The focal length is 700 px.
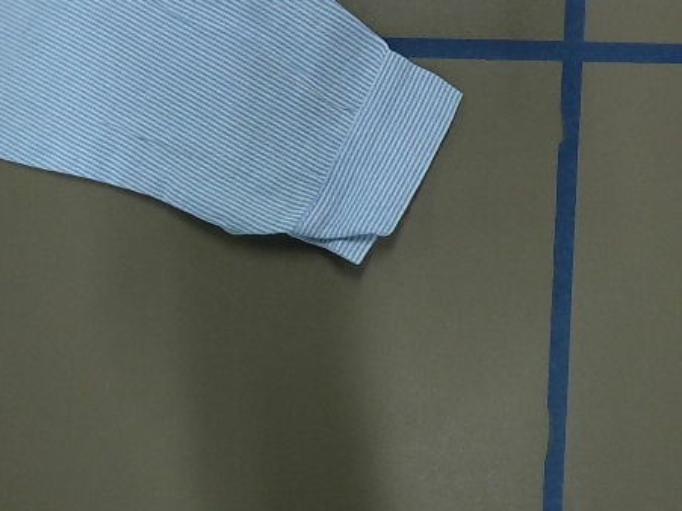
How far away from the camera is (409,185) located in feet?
1.139

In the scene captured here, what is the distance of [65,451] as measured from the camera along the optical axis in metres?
0.382

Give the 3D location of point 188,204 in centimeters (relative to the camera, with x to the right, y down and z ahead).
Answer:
(-7.8, -2.6, 35.9)

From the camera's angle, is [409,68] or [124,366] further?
[124,366]

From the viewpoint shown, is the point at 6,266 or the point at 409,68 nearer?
the point at 409,68

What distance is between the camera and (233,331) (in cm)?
36.8

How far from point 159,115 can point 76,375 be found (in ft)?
0.471

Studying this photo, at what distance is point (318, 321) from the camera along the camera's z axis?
364 millimetres

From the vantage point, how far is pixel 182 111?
36.0 centimetres

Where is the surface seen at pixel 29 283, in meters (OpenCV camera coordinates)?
(-0.163, 0.014, 0.375)

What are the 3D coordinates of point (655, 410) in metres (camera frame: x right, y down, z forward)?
(0.158, 0.078, 0.350)

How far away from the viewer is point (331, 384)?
1.199 feet

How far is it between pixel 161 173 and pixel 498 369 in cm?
19.9

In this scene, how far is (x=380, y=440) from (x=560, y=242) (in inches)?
5.39

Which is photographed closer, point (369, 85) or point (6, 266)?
point (369, 85)

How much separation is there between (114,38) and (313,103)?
0.109 metres

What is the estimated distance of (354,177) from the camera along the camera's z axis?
0.351 metres

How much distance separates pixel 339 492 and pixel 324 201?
5.95 inches

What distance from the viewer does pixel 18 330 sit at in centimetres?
37.8

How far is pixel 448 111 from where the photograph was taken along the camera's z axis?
0.345m

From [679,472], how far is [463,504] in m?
0.110
